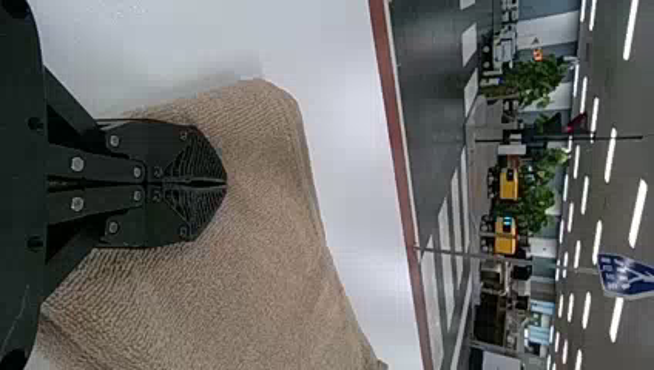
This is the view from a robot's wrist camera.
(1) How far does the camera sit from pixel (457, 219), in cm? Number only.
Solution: 459.7
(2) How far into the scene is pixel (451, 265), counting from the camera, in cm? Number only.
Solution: 450.6
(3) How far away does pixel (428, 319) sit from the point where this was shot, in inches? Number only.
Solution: 144.6
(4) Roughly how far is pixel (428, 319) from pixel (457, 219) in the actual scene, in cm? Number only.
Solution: 152.9
